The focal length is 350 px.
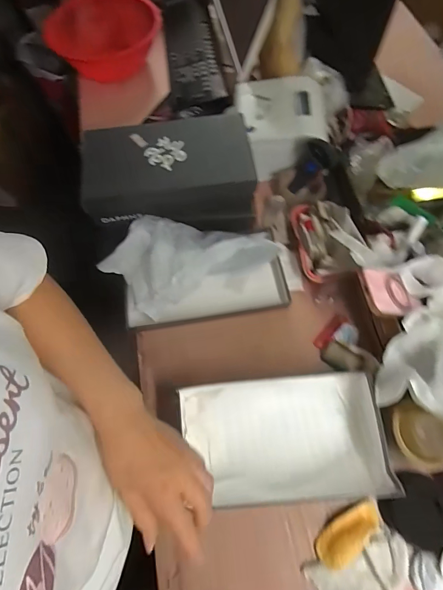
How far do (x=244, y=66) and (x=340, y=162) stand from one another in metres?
0.31

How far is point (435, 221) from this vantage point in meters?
0.60

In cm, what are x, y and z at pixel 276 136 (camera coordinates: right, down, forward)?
(11.0, -32.9, 68.0)

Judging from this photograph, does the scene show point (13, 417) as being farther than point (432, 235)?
No

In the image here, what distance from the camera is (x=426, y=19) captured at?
1.25 metres

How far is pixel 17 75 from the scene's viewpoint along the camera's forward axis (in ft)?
3.85

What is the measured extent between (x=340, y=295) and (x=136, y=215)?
40.8cm

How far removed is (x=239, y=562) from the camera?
56.0 centimetres

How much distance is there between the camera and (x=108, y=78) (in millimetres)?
828

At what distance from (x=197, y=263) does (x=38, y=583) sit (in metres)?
0.42

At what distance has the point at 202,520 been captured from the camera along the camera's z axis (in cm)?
38.0

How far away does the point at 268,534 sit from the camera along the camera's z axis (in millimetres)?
569

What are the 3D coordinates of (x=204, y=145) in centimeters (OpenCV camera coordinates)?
(-3.0, -26.8, 58.5)

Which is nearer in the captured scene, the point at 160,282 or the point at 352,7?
the point at 160,282

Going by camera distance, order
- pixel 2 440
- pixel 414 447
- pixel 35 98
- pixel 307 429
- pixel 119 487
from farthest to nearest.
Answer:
1. pixel 35 98
2. pixel 307 429
3. pixel 414 447
4. pixel 119 487
5. pixel 2 440

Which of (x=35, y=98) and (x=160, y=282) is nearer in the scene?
(x=160, y=282)

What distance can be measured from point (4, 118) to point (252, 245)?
1389mm

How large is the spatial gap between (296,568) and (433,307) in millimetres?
427

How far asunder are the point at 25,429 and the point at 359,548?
19.14 inches

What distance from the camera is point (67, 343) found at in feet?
1.21

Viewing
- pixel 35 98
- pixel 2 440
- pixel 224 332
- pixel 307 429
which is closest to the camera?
pixel 2 440

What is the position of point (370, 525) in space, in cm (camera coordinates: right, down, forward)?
(20.4, 30.7, 53.5)

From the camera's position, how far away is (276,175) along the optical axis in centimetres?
77.1
